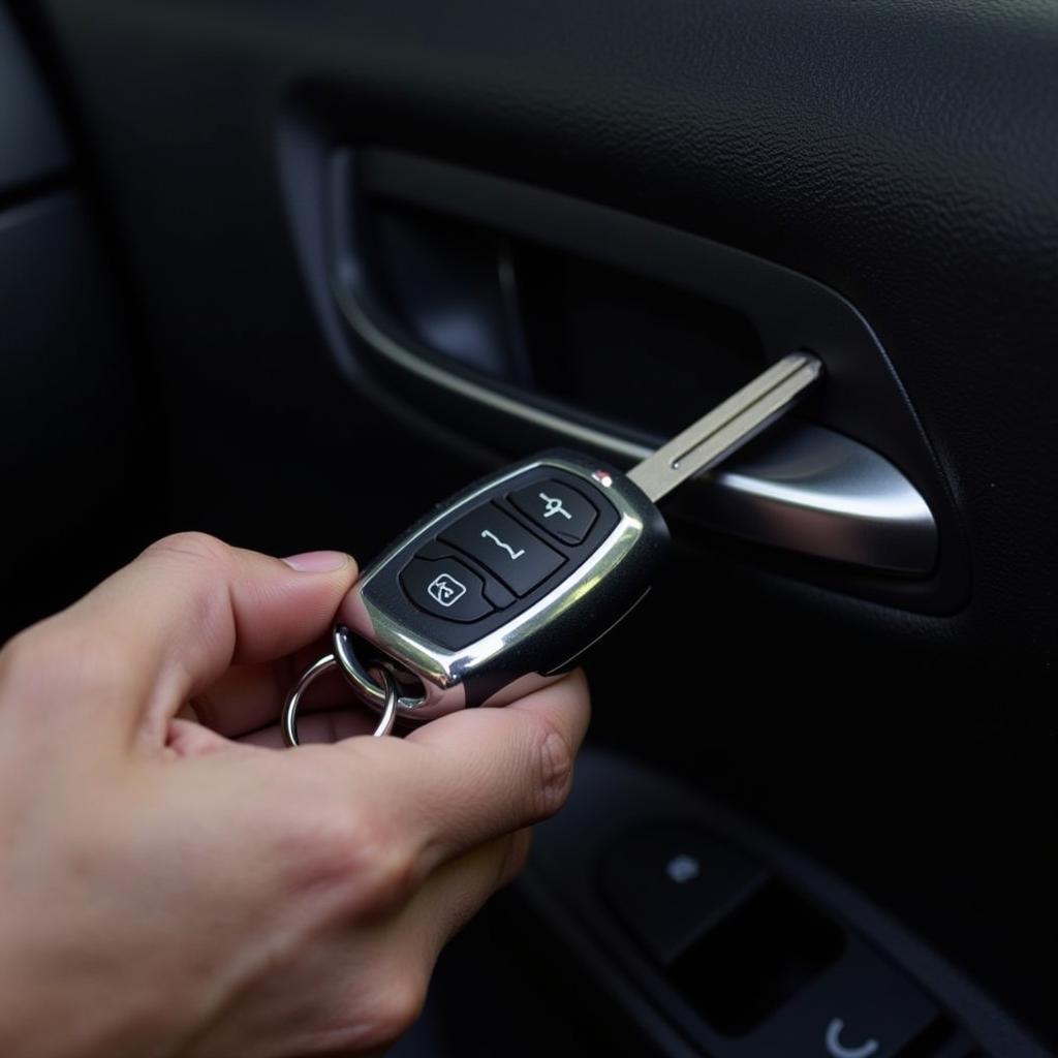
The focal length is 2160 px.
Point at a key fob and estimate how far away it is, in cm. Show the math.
Pixel: (503, 583)
Endpoints: (354, 662), (650, 500)
Apparent span = √((650 - 354)² + (662 - 500)²) = 337 px
Physical span ≈ 6.5 cm
Distance = focal length × physical span / apparent span = 2160 × 6.5 / 337 = 41.7 cm
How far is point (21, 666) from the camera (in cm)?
38.0
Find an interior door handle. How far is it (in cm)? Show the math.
Pixel: (747, 486)
Endpoints: (345, 316), (933, 540)
Apparent span = √((933 - 345)² + (540 - 316)²) = 629 px
Physical span ≈ 13.1 cm
Distance = focal length × physical span / apparent span = 2160 × 13.1 / 629 = 45.0 cm
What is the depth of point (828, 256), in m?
0.432
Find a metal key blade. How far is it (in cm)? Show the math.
Pixel: (728, 427)
Endpoints: (642, 488), (819, 361)
Apparent span = √((819 - 642)² + (488 - 361)²) = 218 px
Physical span ≈ 4.5 cm
Distance = focal length × physical span / apparent span = 2160 × 4.5 / 218 = 44.6 cm
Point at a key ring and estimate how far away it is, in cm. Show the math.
Pixel: (314, 675)
Endpoints: (283, 703), (399, 694)
Apparent span = √((399 - 283)² + (703 - 694)²) = 116 px
Physical span ≈ 2.3 cm
Distance = focal length × physical span / apparent span = 2160 × 2.3 / 116 = 42.8 cm
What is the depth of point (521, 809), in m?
0.399
